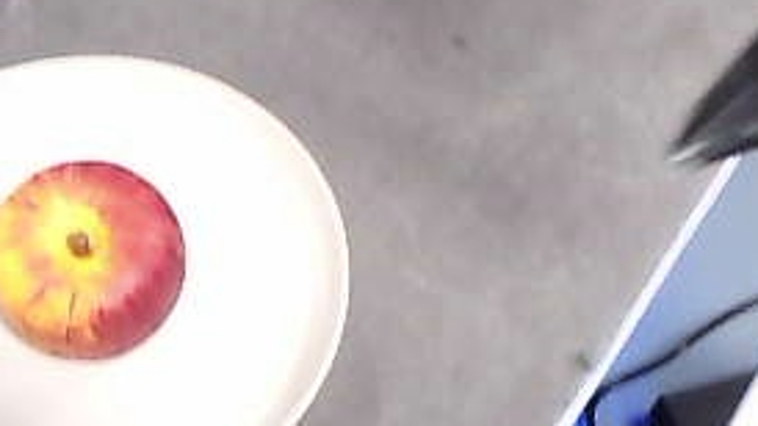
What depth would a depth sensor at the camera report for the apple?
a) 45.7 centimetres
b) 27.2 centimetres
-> a) 45.7 centimetres
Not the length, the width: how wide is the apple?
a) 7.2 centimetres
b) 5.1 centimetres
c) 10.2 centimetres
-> a) 7.2 centimetres
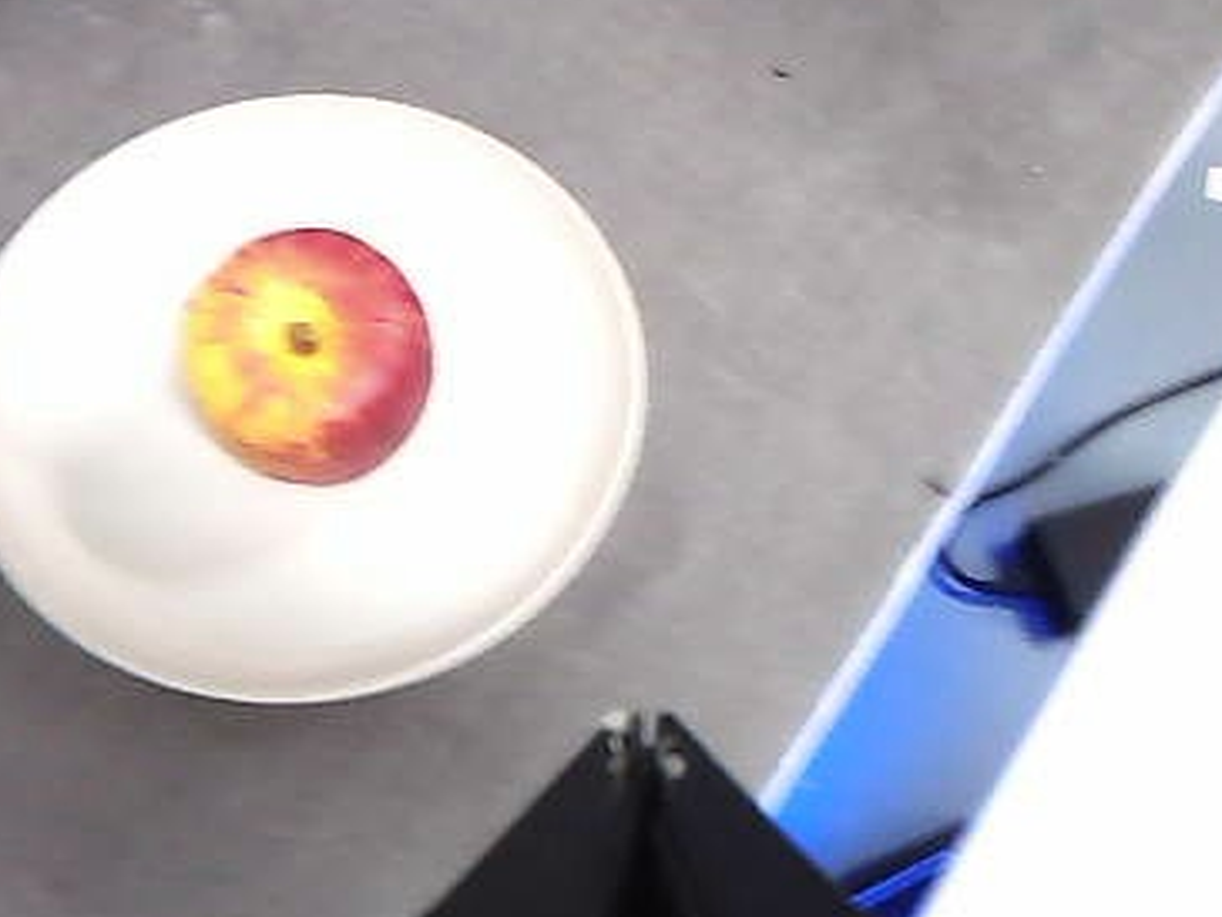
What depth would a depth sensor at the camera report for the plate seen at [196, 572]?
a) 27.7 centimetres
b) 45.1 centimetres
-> b) 45.1 centimetres
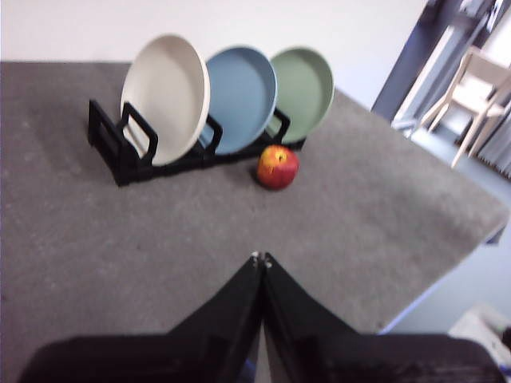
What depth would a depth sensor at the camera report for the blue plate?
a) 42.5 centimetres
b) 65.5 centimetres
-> b) 65.5 centimetres
